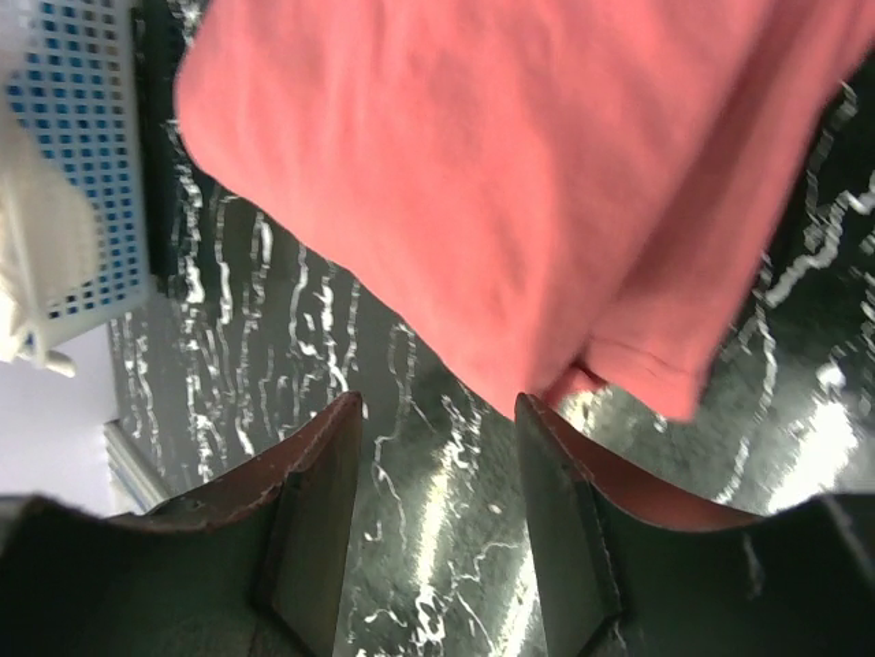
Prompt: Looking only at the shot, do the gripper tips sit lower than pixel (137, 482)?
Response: No.

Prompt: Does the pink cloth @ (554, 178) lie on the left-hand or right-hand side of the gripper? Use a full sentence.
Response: The pink cloth lies to the gripper's right.

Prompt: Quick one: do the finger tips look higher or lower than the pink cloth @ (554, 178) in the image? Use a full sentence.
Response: In the image, the finger tips appear lower than the pink cloth @ (554, 178).

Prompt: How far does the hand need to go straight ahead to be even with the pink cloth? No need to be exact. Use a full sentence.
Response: Counting only the direction the gripper points, the pink cloth is ahead of the jaw tips by 51 millimetres.

